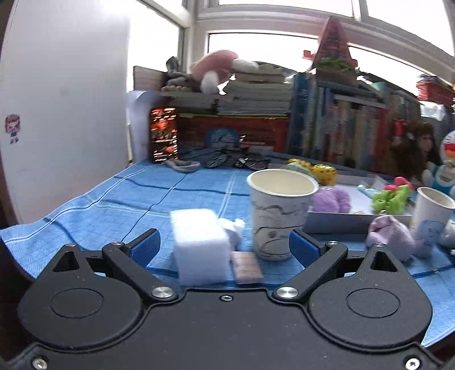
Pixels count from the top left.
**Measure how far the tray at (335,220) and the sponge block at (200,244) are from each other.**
0.20 m

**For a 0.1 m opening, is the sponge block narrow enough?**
yep

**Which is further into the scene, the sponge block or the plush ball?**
the plush ball

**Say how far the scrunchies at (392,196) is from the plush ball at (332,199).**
0.14 m

